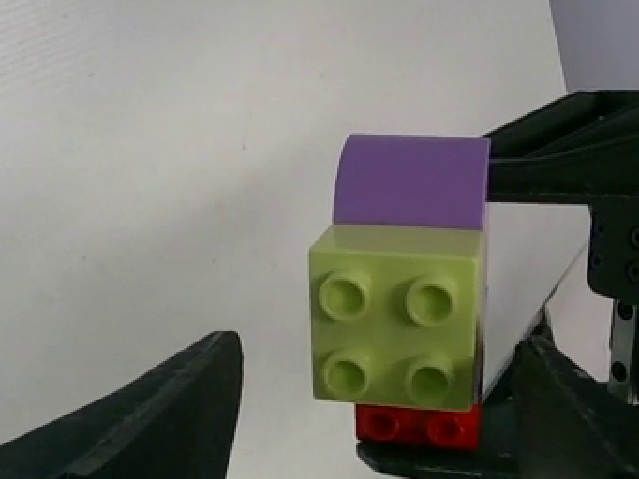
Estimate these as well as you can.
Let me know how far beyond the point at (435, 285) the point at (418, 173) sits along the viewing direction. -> 2.3 cm more distance.
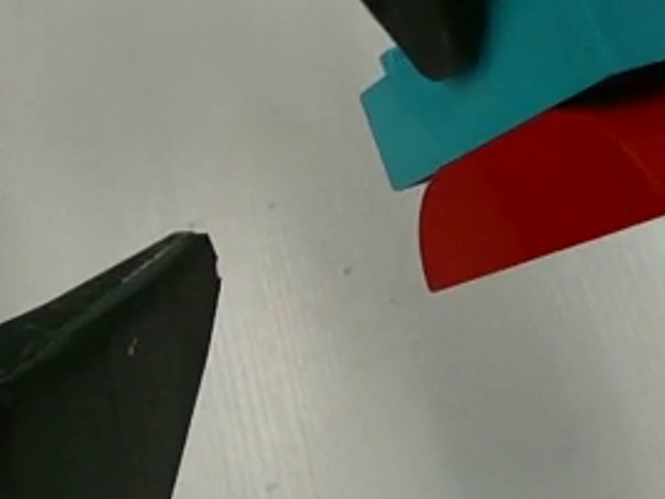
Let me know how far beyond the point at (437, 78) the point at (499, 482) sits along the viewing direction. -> 17.5 cm more distance.
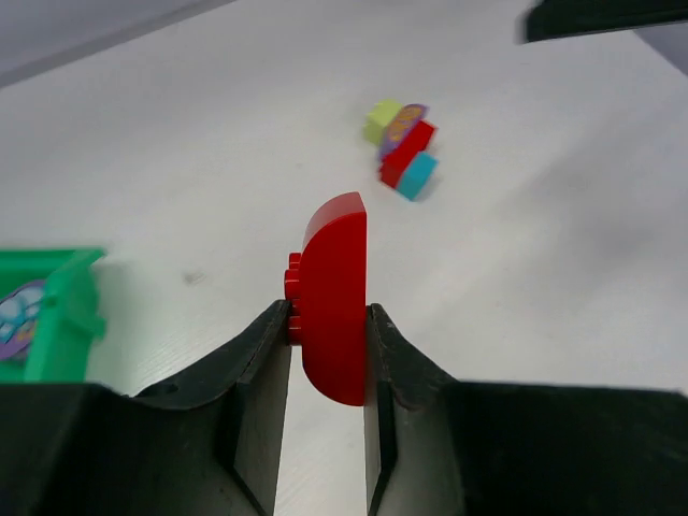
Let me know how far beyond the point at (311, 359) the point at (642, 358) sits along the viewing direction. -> 22.7 cm more distance.
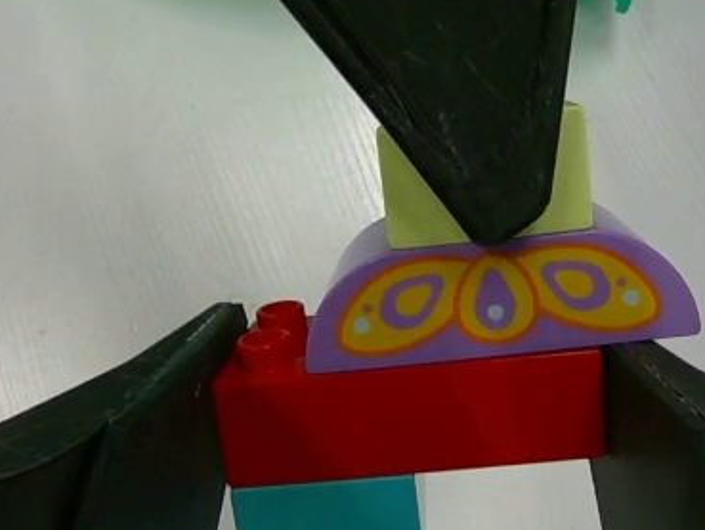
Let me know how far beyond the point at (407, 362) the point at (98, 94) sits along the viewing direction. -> 25.1 cm more distance.
